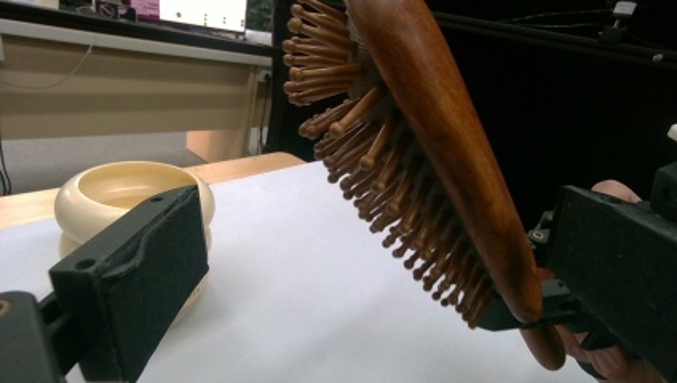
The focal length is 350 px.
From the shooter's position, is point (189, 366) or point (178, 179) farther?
point (178, 179)

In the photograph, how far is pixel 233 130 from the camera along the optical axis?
6.080ft

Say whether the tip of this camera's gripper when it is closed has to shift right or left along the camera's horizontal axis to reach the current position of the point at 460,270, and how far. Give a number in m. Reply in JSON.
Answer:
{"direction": "right", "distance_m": 0.031}

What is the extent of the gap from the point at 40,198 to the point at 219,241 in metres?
0.222

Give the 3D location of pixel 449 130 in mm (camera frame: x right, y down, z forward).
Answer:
(27, -15, 85)

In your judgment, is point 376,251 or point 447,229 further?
point 376,251

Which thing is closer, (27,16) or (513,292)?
(513,292)

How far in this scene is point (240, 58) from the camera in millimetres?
1649

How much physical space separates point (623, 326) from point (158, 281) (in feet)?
0.319

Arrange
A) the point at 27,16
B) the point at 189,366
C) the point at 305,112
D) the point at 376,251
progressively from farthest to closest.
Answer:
the point at 305,112, the point at 27,16, the point at 376,251, the point at 189,366

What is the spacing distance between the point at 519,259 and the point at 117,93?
1.635 meters

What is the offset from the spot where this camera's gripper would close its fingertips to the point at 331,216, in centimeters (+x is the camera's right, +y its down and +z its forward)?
(-2.0, 2.7, 37.1)

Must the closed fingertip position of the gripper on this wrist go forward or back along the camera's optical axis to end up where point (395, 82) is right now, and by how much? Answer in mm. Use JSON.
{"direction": "back", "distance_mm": 28}

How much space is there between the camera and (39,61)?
1160mm

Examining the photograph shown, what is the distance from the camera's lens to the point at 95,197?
0.243 meters

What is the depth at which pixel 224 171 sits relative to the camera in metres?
0.579

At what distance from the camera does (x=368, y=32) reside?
3.27 inches

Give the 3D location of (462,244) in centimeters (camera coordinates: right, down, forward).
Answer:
(4.0, 1.7, 11.1)

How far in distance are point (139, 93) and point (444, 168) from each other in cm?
164.8

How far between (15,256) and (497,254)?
1.240 feet

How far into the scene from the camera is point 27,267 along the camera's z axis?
28.6 cm

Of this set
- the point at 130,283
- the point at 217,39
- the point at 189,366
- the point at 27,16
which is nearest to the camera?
the point at 130,283

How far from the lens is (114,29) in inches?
38.77

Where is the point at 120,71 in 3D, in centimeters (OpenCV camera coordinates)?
(-85.7, -47.5, 135.2)

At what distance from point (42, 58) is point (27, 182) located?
1.593 feet

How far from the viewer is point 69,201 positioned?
222 mm

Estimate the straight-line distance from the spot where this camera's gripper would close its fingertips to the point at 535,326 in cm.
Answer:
9.8
